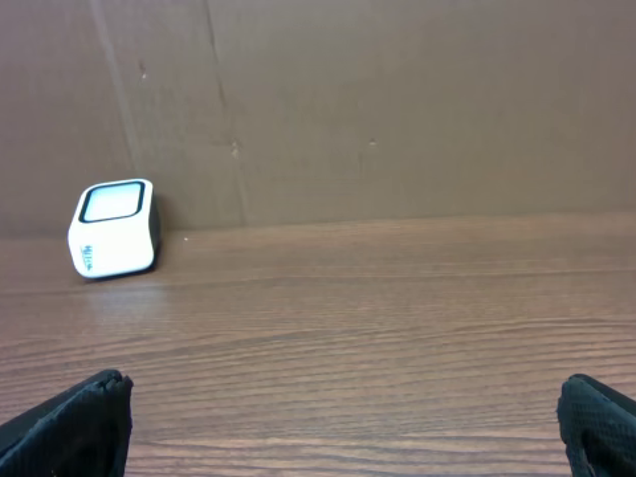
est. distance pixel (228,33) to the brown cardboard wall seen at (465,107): 0.319 m
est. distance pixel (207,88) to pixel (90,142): 0.192 m
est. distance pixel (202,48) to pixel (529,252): 0.483 m
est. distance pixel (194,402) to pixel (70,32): 0.495 m
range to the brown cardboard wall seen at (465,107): 0.556 m
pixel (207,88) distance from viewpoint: 0.579 m
